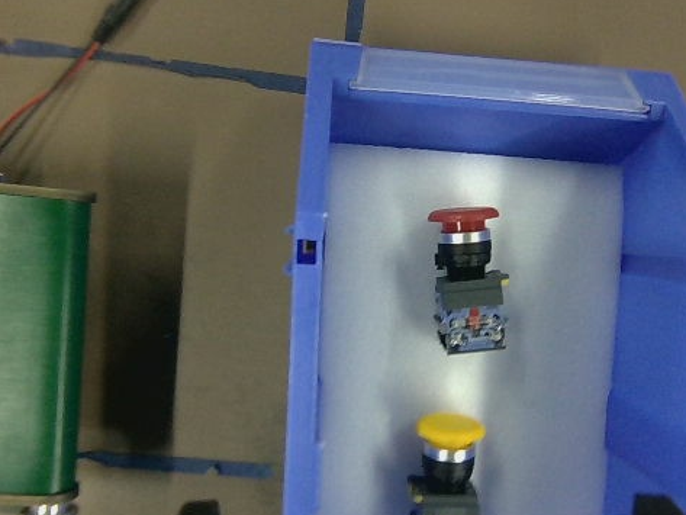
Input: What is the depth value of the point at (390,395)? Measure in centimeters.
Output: about 38.4 cm
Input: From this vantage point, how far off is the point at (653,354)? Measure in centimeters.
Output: about 34.7 cm
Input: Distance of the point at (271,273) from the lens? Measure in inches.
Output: about 16.1 in
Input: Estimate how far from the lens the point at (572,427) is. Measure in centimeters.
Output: about 38.8 cm
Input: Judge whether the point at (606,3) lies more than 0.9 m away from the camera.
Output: no
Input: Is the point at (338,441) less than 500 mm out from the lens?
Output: yes
